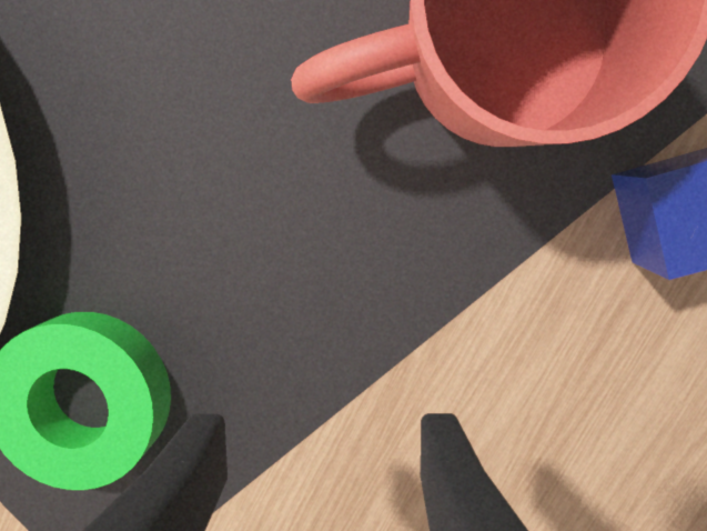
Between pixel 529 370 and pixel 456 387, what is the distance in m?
0.029

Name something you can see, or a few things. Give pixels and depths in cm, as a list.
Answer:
- mug (522, 64): 22.3 cm
- cube (667, 213): 19.9 cm

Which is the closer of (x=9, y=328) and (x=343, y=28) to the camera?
(x=343, y=28)

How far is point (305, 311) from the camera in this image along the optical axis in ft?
0.813

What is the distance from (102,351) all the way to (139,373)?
0.052ft

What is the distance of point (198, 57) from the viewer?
0.769 feet

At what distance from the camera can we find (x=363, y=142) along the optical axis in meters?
0.235

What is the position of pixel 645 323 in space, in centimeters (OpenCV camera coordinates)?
(10.9, 2.2, 23.9)

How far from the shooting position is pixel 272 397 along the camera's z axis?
0.836 ft

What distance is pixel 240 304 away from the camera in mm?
249

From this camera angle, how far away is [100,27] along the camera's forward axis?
23.5 centimetres

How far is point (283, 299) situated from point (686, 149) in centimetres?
15.7

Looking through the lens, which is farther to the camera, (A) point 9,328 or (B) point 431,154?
(A) point 9,328

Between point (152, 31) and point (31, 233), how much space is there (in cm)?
9.1

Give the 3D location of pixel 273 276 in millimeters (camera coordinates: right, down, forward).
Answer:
(-31, 4, 246)

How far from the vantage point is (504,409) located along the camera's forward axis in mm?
249

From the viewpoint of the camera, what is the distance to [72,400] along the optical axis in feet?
0.858
